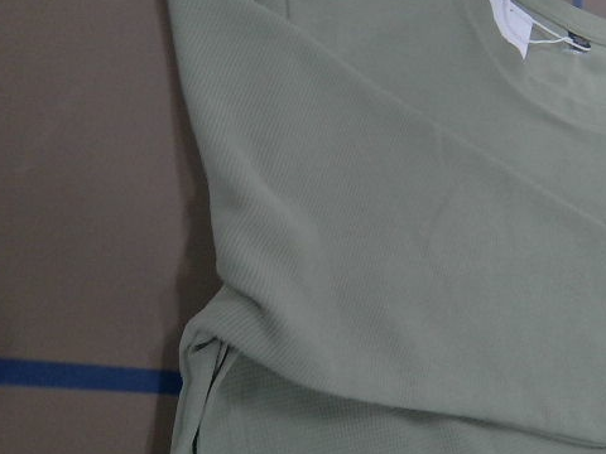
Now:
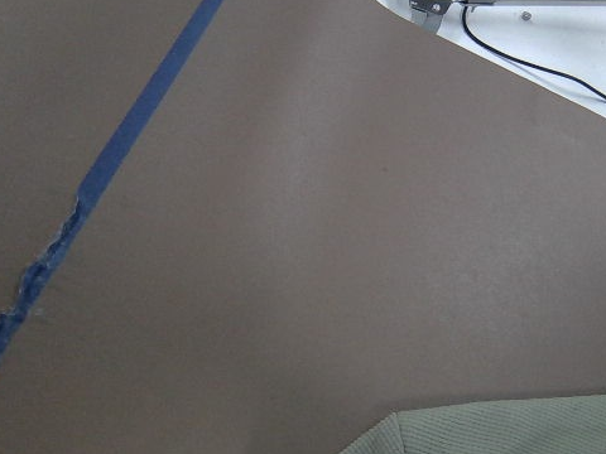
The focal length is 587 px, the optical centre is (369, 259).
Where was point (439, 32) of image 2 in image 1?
out of view
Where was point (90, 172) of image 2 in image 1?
out of view
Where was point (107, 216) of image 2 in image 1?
out of view
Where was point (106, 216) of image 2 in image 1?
out of view
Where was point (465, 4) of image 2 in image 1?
out of view
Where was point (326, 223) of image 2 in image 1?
out of view
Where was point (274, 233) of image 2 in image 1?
out of view
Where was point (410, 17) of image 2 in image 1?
out of view
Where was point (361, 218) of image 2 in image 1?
out of view
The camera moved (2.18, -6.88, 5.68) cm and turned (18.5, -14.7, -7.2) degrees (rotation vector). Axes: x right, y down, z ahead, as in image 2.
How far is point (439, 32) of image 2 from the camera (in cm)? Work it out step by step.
In image 1: out of view, so can't triangulate
Depth by eye ≈ 53.6 cm
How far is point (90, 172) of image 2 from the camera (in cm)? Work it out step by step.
In image 1: out of view, so can't triangulate
Depth by eye ≈ 25.9 cm
